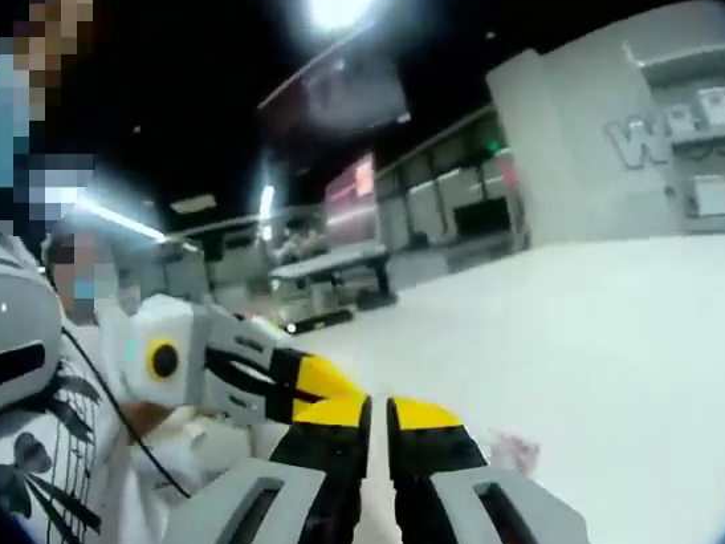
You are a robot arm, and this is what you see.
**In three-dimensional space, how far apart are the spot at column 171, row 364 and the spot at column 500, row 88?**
That's roughly 330.7 cm.

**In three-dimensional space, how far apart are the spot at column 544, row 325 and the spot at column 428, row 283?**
That's roughly 50.7 cm.

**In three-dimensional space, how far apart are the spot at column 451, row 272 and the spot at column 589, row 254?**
That's roughly 158.7 cm.

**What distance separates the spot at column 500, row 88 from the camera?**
225.4 cm.

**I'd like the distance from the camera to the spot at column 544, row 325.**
The spot at column 544, row 325 sits about 31.4 cm away.

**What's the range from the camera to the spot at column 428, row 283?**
Close to 81.7 cm.

